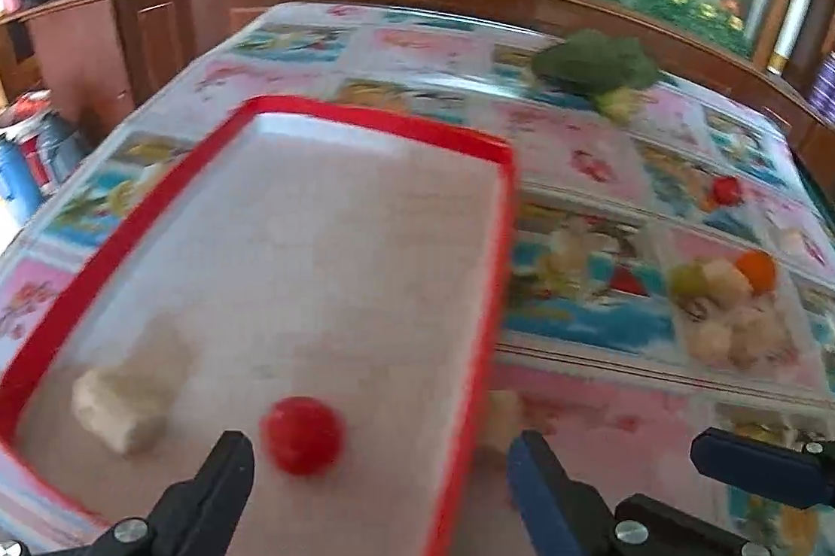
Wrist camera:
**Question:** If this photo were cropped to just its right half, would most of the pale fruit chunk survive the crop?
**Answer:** No.

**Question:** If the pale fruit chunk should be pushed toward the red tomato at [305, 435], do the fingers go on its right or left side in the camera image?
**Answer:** Left.

